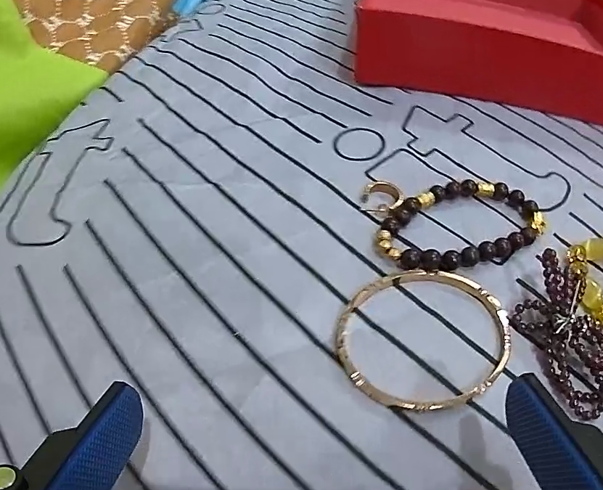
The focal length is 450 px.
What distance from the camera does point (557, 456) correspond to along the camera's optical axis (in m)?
0.076

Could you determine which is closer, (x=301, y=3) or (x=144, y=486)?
(x=144, y=486)

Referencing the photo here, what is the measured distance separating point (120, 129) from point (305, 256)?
0.137 meters

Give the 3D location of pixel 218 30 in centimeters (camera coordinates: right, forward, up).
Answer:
(-6.6, 31.4, 16.6)

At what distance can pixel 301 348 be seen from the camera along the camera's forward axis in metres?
0.145

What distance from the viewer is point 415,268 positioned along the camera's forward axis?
0.543 ft

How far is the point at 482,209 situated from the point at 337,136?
0.263 ft

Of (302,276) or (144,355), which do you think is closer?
(144,355)

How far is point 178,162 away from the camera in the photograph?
207 millimetres

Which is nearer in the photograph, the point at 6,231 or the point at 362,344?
the point at 362,344

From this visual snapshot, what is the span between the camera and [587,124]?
232 millimetres

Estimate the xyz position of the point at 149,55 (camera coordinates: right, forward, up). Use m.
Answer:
(-0.113, 0.294, 0.139)

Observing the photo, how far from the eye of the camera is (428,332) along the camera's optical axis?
14.8cm

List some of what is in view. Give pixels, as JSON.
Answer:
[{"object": "purple bead strand", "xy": [574, 345]}, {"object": "dark bead bracelet", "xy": [461, 229]}, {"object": "thin gold bangle", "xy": [421, 335]}]

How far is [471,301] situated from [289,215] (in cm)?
8.0

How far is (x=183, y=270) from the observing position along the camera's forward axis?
0.166 meters

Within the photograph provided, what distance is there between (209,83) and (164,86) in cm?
2.9

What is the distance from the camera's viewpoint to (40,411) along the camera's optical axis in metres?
0.126
